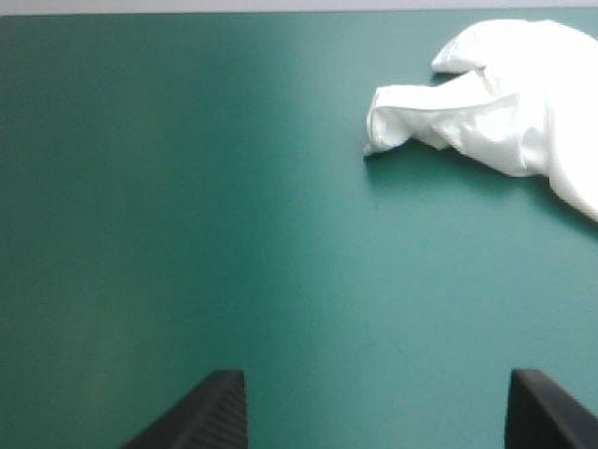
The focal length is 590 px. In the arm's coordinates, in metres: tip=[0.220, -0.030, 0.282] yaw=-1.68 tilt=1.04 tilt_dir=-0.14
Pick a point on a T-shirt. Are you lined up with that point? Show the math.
T-shirt: at (593, 132)
Going straight down, the gripper lands: below the picture
Gap right in the picture ≈ 0.189 m
Gap up in the picture ≈ 0.323 m
Picture right, in the arm's axes = (cos(yaw), sin(yaw)) = (cos(-1.68), sin(-1.68)) = (-0.109, -0.994)
Picture up, in the arm's axes = (-sin(yaw), cos(yaw)) = (0.994, -0.109)
Move = gap right · picture right + gap up · picture up = 0.189 · (-0.109, -0.994) + 0.323 · (0.994, -0.109) = (0.300, -0.223) m
New position = tip + move = (0.220, -0.030) + (0.300, -0.223) = (0.520, -0.253) m
Length of the move = √(0.300² + (-0.223)²) = 0.374 m
Lined up (within 0.02 m)? 0.374 ≥ 0.02, so no
